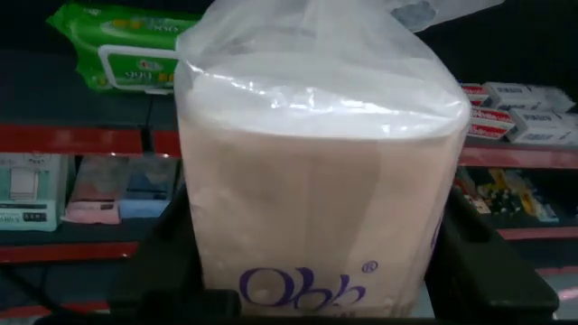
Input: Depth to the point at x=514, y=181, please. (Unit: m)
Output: About 1.067 metres.
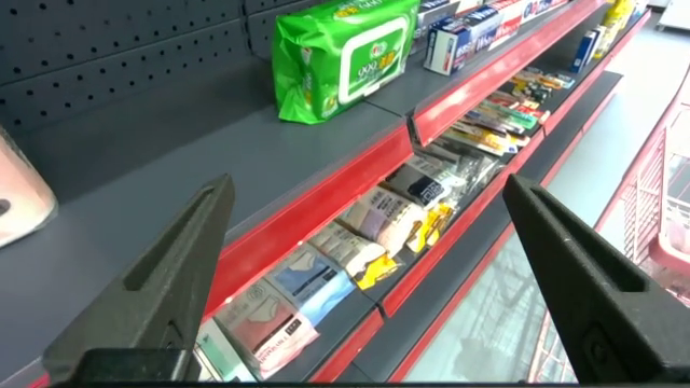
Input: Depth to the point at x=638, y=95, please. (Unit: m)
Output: About 2.328 metres.
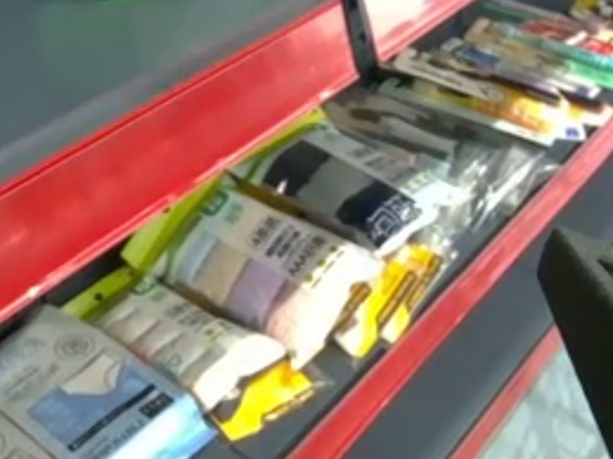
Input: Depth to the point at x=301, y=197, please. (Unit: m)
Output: About 0.809 metres.
